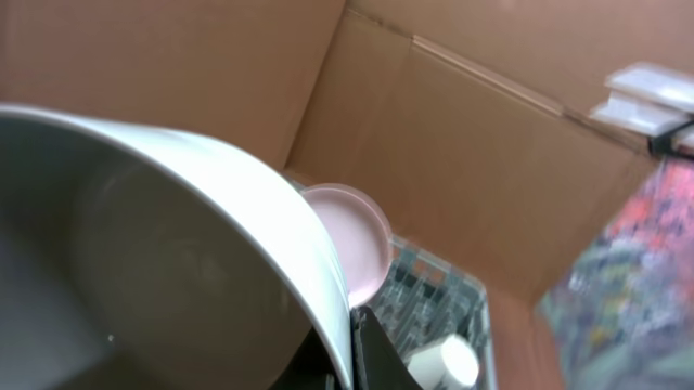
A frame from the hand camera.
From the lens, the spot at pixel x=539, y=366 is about 27.0 in away.
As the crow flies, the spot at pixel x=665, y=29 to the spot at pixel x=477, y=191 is 18.6 in.
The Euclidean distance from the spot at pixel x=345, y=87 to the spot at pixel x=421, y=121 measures 8.9 in.
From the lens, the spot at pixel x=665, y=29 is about 26.8 in away.
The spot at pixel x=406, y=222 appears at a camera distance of 38.2 in.
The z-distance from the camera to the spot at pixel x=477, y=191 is 34.6 in.
